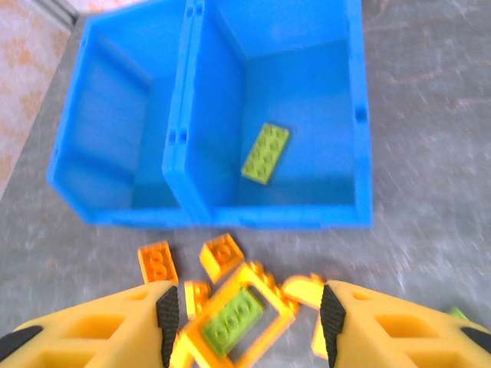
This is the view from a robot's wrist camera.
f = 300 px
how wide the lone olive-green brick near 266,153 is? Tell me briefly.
About 3 centimetres, judging by the image.
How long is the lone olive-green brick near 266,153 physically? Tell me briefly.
About 7 centimetres, I think.
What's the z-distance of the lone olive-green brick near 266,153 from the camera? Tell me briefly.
It's roughly 33 centimetres from the lens.
